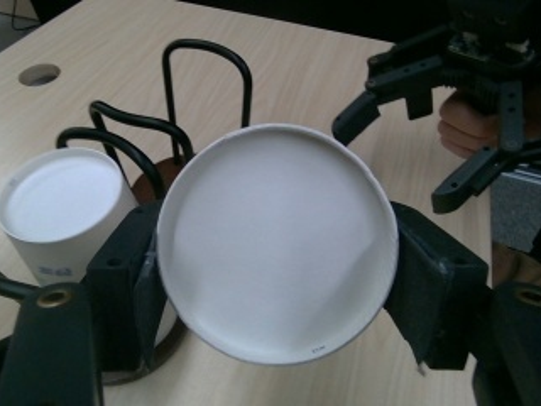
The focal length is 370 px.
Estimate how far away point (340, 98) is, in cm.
41.9
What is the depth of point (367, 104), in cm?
24.8
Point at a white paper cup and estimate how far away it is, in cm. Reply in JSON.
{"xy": [66, 200], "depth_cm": 15.6}
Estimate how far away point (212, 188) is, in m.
0.084
